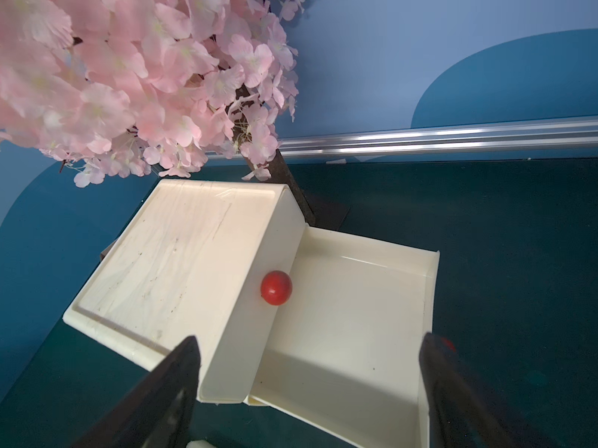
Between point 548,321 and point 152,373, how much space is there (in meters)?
0.439

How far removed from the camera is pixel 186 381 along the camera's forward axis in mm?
90

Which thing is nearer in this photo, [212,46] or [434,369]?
[434,369]

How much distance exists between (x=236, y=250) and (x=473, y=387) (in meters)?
0.215

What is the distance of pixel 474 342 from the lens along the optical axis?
0.332 meters

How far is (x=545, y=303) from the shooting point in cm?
32.7

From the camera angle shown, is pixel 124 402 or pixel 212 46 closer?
pixel 124 402

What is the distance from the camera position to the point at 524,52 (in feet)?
1.115

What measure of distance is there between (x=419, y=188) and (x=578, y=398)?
0.328 metres

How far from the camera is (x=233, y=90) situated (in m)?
0.231

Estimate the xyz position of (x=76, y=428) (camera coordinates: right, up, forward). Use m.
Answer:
(-0.387, -0.331, 0.458)

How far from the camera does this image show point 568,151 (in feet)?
1.348

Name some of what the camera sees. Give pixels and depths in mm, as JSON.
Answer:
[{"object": "open drawer", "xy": [431, 279], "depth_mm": 280}]

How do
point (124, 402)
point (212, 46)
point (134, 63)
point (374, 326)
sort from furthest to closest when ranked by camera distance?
point (374, 326) > point (212, 46) > point (134, 63) > point (124, 402)

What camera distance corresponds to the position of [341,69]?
43.9 cm

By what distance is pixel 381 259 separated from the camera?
339mm

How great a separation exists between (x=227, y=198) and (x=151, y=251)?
0.103 m

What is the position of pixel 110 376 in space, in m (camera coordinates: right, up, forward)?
(-0.355, -0.268, 0.490)
